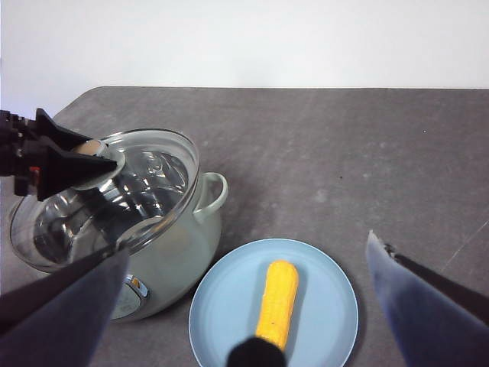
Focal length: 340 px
Operator: how long is the yellow corn actually, not in the image
A. 94 cm
B. 44 cm
C. 10 cm
D. 21 cm
Robot: C
Operator: Grasp planning: width of the yellow corn?
A. 15 cm
B. 2 cm
C. 7 cm
D. 4 cm
Robot: D
Operator: Compute the norm of the vector from the yellow corn at (283,275) to the light-blue plate at (226,303).
A. 19 cm
B. 13 cm
C. 9 cm
D. 29 cm
Robot: C
Operator: Compute the depth of the light-blue plate in camera coordinates.
A. 22 cm
B. 44 cm
Robot: B
Operator: Let me know the depth of the yellow corn.
A. 23 cm
B. 42 cm
Robot: B
